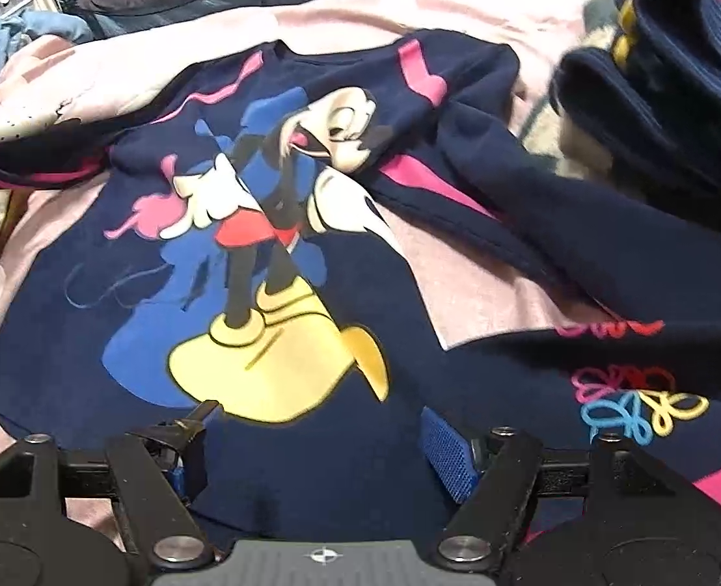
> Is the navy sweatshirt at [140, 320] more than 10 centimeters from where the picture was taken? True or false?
true
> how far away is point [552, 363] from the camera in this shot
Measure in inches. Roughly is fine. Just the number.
7
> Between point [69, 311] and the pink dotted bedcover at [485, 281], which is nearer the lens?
pink dotted bedcover at [485, 281]
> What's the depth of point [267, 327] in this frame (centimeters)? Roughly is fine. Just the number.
23
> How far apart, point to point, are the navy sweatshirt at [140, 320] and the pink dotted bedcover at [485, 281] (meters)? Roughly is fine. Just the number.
0.19
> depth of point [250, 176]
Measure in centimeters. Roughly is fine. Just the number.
31
